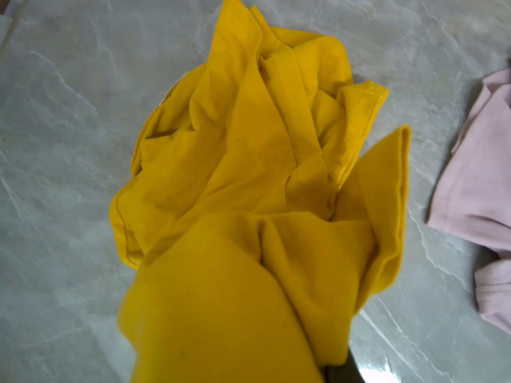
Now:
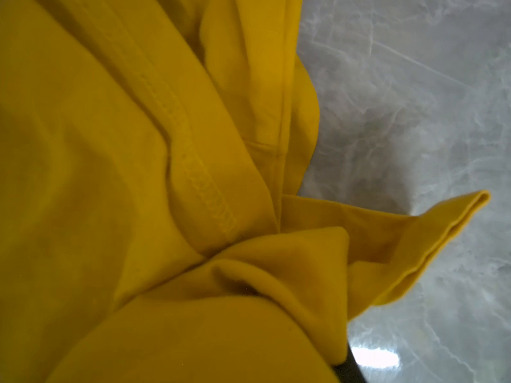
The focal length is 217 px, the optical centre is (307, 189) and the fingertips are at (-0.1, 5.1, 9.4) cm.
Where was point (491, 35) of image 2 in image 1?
[396, 29]
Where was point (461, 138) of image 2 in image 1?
[384, 72]
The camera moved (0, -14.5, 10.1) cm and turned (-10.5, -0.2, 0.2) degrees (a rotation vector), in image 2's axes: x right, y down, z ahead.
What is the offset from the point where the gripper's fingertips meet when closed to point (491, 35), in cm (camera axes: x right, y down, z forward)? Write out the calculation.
Same point in image 1: (396, 29)
Lens distortion: small
With the camera's turn undone = (396, 29) rotated by (10.5, 0.2, -0.2) degrees = (412, -44)
Parallax in x = 412 - 491 = -79 px
Pixels from centre = 412 - 307 = 105 px
Depth = (focal length · move right - pixels from centre · move ahead) / parallax = (217 · 0 - 105 · 10.1) / (-79) = (0 - 1060.5) / (-79) = -1060.5 / (-79) = 13.4 cm
Right of the camera ≈ 11.4 cm
Down from the camera ≈ -8.9 cm
Offset = (right, down, depth) - fingertips = (11.4, -8.9, 13.4) - (-0.1, 5.1, 9.4) = (11.5, -14.0, 4.0) cm
Between the fingers? no
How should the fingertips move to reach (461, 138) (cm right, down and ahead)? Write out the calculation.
Same point in image 1: (384, 72)
Lens distortion: small, but non-square pixels can throw off triangulation
Depth ≈ 12.8 cm
Right of the camera ≈ 9.1 cm
Down from the camera ≈ -2.8 cm
Offset = (right, down, depth) - fingertips = (9.1, -2.8, 12.8) - (-0.1, 5.1, 9.4) = (9.2, -7.9, 3.4) cm
Between the fingers? no
